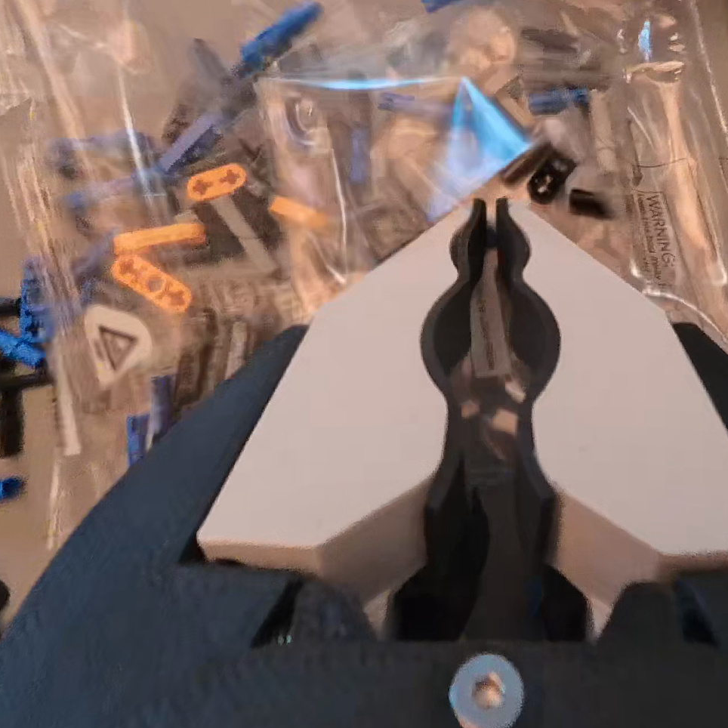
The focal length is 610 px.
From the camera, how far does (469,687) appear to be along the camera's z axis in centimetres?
5.5

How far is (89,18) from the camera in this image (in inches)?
7.19

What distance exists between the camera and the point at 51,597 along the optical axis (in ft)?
0.236

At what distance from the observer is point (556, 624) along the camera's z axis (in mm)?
141

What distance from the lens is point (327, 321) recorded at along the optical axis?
9.9cm

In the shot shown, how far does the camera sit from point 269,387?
90 millimetres

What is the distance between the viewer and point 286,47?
16.7cm

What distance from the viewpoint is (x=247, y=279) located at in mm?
165

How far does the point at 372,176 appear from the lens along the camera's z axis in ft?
0.518
